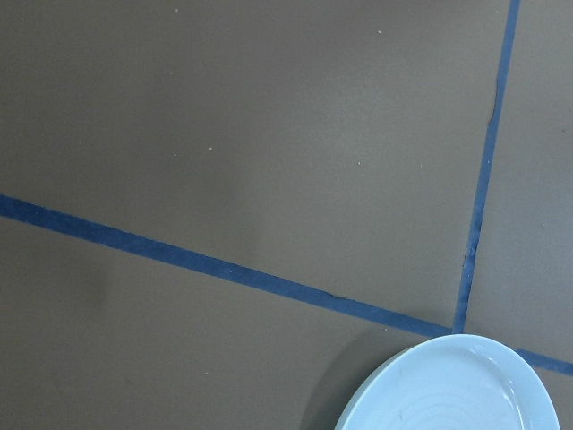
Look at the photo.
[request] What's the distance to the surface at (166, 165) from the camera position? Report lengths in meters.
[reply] 0.224 meters
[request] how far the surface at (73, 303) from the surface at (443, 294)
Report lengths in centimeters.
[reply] 22.6 centimeters
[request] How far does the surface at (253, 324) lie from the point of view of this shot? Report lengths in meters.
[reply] 0.235 meters
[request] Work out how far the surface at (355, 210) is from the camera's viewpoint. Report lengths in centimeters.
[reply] 26.5 centimeters
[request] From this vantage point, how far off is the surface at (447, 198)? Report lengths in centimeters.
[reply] 29.1 centimeters
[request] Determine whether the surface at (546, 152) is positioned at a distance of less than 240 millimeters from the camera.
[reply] No
